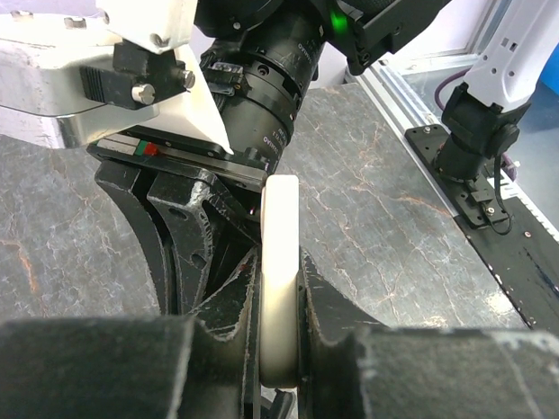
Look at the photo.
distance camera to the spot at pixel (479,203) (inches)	19.1
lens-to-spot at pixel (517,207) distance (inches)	19.5
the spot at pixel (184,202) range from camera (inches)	5.1
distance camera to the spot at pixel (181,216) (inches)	5.5
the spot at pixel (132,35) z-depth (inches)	3.3
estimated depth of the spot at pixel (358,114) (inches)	24.1
